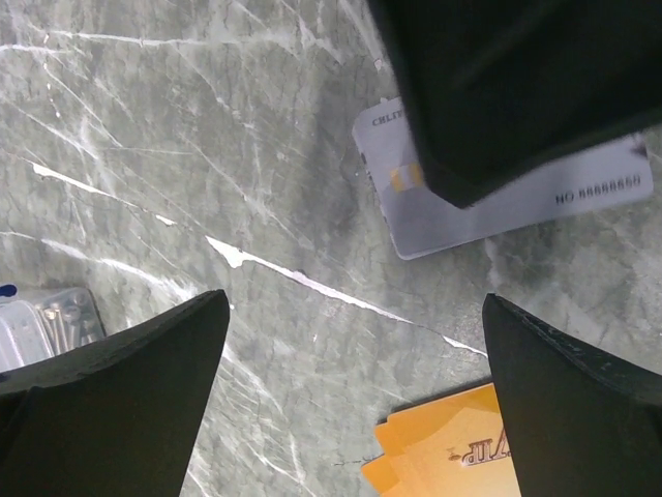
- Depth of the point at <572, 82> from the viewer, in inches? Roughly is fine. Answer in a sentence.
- Seen from the camera, the point at <572, 82> lies at a depth of 3 inches.
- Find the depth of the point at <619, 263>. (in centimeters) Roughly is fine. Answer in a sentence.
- From the viewpoint of this photo, the point at <619, 263> is 14 centimeters away.
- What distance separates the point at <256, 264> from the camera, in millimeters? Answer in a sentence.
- In this image, the depth of the point at <256, 264> is roughly 204 millimeters.
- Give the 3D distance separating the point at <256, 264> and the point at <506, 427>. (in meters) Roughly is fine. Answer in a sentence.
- The distance of the point at <256, 264> from the point at <506, 427> is about 0.12 meters.
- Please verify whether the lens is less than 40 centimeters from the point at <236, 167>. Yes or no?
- yes
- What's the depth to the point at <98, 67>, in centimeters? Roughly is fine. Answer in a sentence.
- Looking through the camera, the point at <98, 67> is about 21 centimeters away.
